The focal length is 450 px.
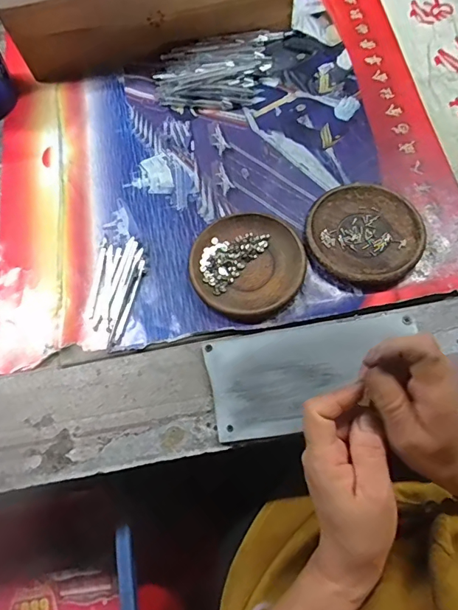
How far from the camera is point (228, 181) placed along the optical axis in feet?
1.644

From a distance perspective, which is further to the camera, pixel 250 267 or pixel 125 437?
pixel 250 267

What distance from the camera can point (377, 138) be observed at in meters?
0.512

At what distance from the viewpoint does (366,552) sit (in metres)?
0.295

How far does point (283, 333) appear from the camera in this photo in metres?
0.426

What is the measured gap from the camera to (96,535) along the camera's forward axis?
0.524 m

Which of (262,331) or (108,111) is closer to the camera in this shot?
(262,331)

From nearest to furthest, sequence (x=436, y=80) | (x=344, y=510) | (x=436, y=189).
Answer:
(x=344, y=510) < (x=436, y=189) < (x=436, y=80)

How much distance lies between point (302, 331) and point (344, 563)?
19.2cm

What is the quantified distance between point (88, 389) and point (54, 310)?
0.091m

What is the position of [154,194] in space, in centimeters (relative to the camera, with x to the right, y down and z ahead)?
(-8.4, -12.5, 50.3)

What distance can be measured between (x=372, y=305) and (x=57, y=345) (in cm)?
31.1

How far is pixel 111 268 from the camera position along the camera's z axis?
0.466 m

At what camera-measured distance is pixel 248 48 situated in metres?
0.536

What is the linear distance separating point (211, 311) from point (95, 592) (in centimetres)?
34.8

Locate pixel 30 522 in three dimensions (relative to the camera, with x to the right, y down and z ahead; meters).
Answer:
(-0.232, 0.255, 0.527)

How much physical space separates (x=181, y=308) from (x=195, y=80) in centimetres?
27.8

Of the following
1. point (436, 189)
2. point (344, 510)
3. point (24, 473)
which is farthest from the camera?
point (436, 189)

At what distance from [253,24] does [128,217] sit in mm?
294

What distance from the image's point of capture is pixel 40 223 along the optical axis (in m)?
0.496

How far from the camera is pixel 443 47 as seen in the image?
0.544 meters

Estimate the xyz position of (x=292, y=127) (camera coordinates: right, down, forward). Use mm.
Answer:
(74, -208, 520)

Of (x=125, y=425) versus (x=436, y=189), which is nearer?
(x=125, y=425)
